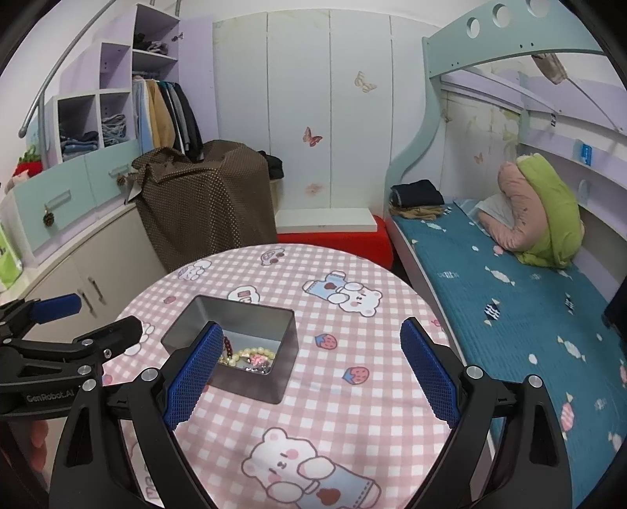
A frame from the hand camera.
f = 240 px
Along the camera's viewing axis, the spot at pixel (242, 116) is 1.37 metres out.
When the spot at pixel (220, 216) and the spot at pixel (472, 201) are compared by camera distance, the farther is the spot at pixel (472, 201).
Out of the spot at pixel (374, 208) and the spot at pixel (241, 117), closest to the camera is the spot at pixel (241, 117).
